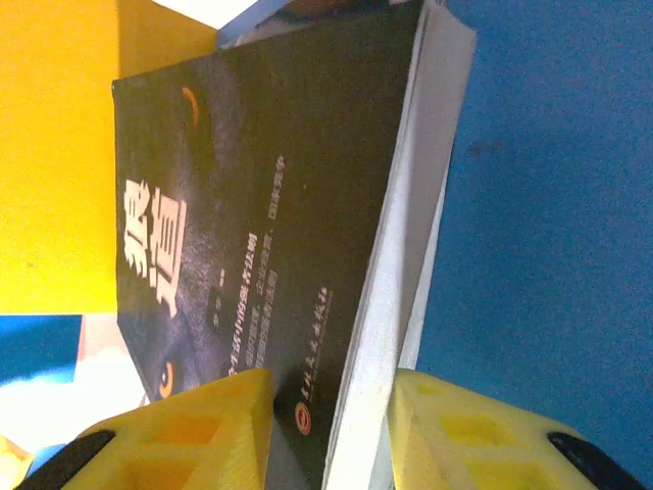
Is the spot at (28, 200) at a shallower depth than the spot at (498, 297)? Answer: Nope
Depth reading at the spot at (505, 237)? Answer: About 9 cm
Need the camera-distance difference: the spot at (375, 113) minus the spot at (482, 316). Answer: About -3 cm
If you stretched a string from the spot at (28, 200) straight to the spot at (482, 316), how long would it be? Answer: About 24 cm
